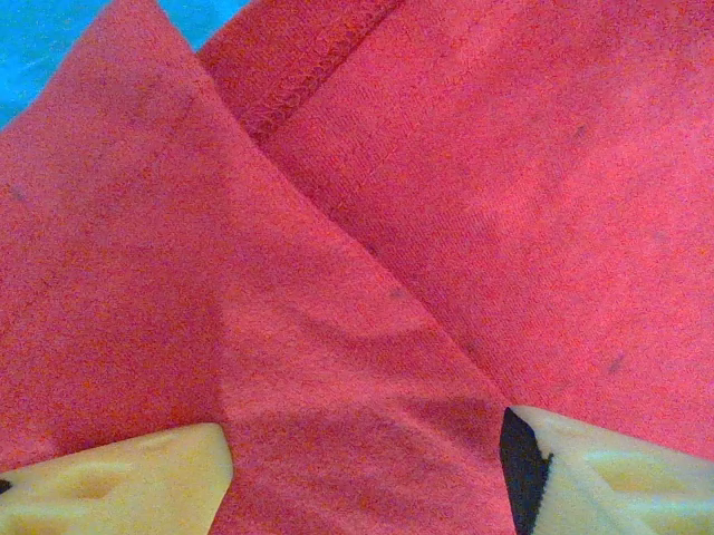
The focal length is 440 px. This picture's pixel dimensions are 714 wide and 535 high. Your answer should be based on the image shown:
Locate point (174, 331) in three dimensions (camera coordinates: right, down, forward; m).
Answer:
(-0.035, 0.013, 0.087)

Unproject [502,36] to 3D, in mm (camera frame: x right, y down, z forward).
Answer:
(33, -51, 96)

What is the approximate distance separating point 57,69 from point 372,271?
6.8cm

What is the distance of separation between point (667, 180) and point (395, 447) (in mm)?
91

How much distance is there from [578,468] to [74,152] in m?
0.099

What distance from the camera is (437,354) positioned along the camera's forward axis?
9.9 cm

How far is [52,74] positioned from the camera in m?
0.077

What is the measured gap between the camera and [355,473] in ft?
0.323

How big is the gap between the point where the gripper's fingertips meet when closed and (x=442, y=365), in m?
0.024

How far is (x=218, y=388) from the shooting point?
88 mm

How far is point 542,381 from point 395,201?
0.192 ft

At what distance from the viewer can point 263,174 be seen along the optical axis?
3.32 inches

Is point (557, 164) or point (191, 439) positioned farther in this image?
point (557, 164)

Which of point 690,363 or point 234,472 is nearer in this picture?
point 234,472

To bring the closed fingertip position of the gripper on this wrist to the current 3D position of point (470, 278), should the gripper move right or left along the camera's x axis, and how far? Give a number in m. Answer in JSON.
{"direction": "right", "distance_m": 0.026}

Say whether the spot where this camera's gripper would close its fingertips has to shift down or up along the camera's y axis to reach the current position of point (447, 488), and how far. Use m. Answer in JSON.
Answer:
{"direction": "down", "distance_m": 0.018}

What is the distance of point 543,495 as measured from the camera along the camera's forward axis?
74mm

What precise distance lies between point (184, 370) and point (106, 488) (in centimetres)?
2.4

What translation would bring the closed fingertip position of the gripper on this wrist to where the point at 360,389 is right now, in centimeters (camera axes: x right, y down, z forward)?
(0.1, -0.8, 0.2)

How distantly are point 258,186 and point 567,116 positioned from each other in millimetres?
73

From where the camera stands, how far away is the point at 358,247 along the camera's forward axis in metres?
0.092

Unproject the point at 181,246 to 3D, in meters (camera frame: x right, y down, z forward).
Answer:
(-0.033, -0.004, 0.085)

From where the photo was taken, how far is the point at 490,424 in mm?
103

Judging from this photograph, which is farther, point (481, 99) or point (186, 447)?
point (481, 99)

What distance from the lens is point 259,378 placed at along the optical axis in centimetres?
9.0
